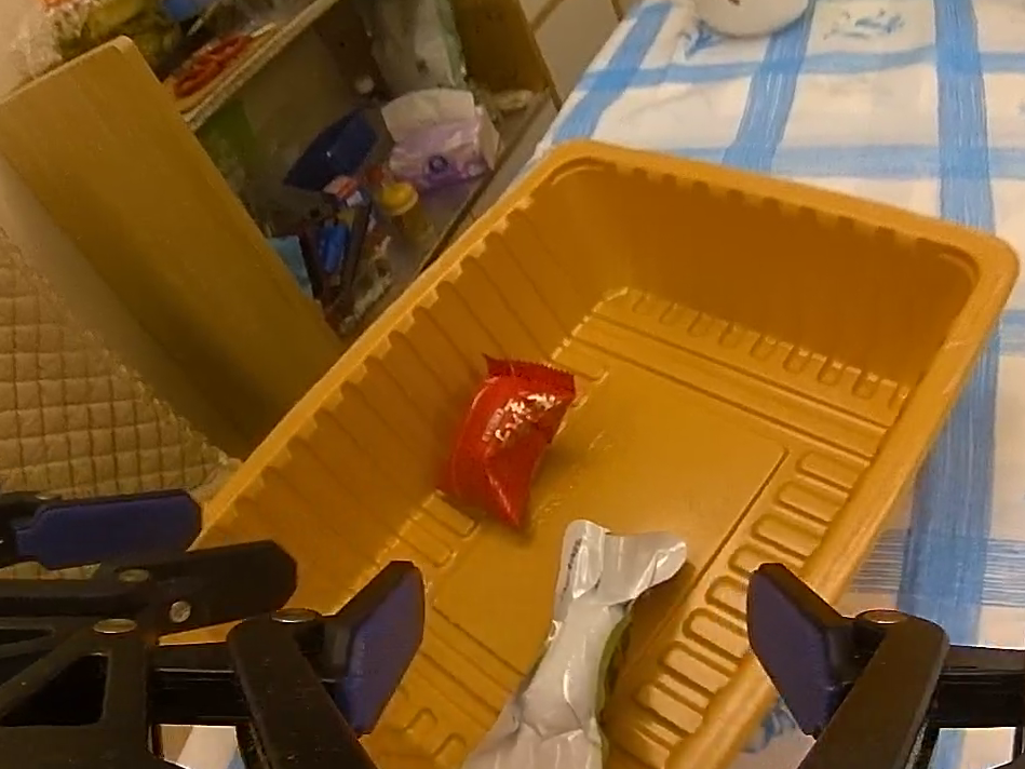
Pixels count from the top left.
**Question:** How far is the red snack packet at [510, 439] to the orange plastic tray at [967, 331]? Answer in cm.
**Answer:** 17 centimeters

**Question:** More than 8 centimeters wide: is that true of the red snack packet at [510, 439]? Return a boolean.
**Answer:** False

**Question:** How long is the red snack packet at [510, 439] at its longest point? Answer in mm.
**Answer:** 61 millimeters

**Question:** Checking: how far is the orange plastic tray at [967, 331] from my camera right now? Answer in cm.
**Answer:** 23 centimeters

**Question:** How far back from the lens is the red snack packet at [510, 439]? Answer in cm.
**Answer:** 30 centimeters

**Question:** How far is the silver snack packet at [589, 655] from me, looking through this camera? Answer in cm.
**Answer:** 24 centimeters

